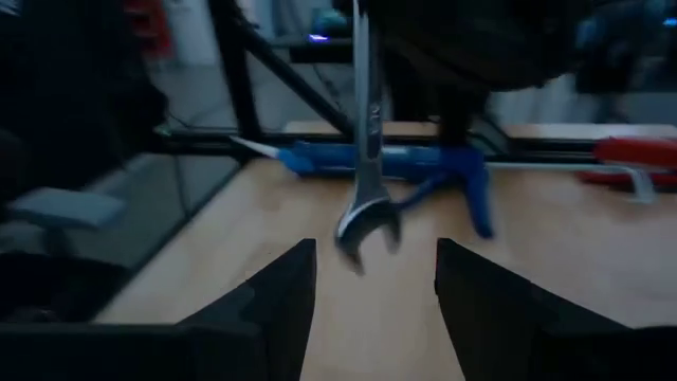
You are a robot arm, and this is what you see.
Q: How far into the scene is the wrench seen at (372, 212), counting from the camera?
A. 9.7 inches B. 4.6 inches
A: B
